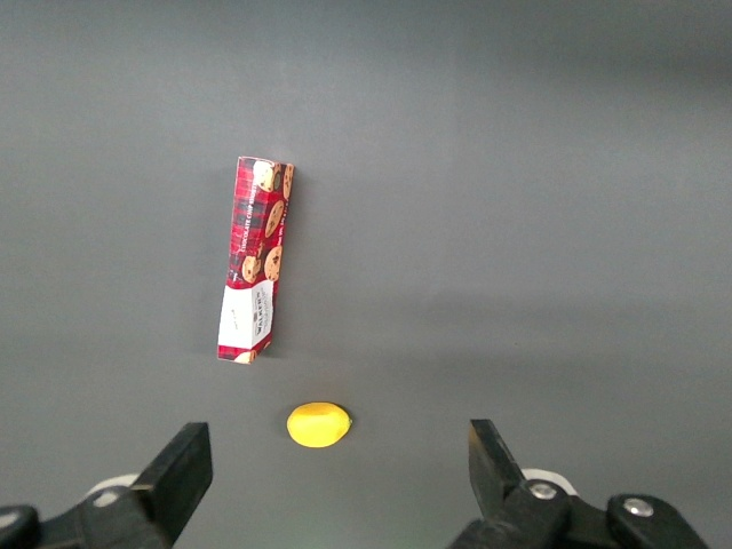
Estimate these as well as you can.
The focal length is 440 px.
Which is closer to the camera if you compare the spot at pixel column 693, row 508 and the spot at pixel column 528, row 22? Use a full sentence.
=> The spot at pixel column 693, row 508 and the spot at pixel column 528, row 22 differ in depth, and the closer of them is the spot at pixel column 528, row 22.
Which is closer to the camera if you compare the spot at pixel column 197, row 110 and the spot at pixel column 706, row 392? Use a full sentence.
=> The spot at pixel column 197, row 110 and the spot at pixel column 706, row 392 differ in depth, and the closer of them is the spot at pixel column 197, row 110.
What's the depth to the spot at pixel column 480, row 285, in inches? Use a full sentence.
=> The distance between the lens and the spot at pixel column 480, row 285 is 22.6 in.
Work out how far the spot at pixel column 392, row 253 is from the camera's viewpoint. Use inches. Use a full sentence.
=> Looking through the camera, the spot at pixel column 392, row 253 is about 22.2 in away.
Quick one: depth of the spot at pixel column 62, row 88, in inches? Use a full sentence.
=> The distance from the camera to the spot at pixel column 62, row 88 is 20.2 in.
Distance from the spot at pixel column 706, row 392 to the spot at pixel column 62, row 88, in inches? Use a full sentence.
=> The real-world distance between the spot at pixel column 62, row 88 and the spot at pixel column 706, row 392 is approximately 35.9 in.
